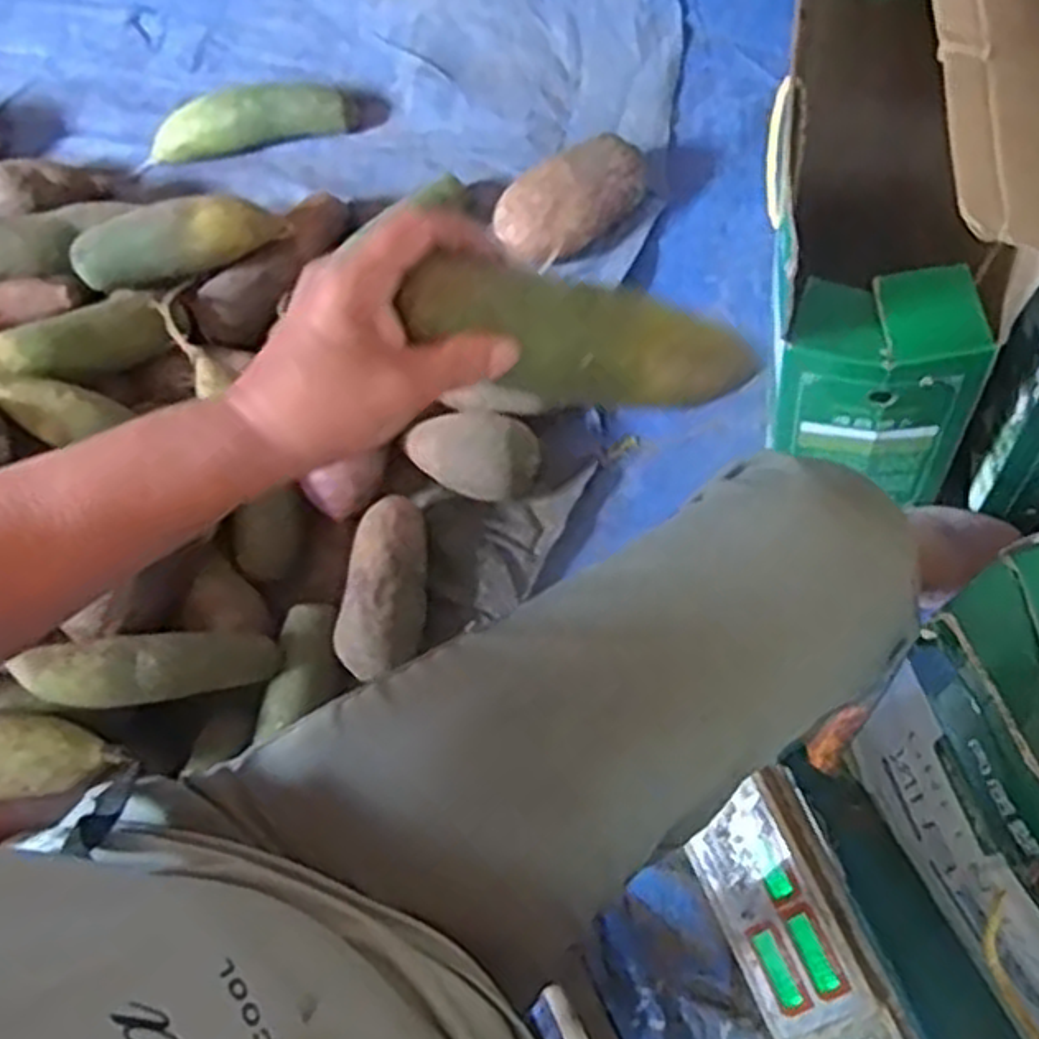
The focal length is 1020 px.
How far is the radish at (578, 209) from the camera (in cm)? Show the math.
Edges: (501, 245), (642, 157)
True size ≈ 15.6 cm
Size in pixels = sqrt((642 - 501)^2 + (245 - 157)^2) = 166 px
Distance = focal length * true size / size in pixels = 1020 * 15.6 / 166 = 95.9 cm
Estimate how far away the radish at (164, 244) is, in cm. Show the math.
Edges: (71, 270), (284, 220)
True size ≈ 18.7 cm
Size in pixels = sqrt((284 - 71)^2 + (270 - 220)^2) = 219 px
Distance = focal length * true size / size in pixels = 1020 * 18.7 / 219 = 87.1 cm
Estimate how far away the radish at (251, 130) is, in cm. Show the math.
Edges: (149, 151), (386, 103)
True size ≈ 24.0 cm
Size in pixels = sqrt((386 - 149)^2 + (151 - 103)^2) = 242 px
Distance = focal length * true size / size in pixels = 1020 * 24.0 / 242 = 101.2 cm
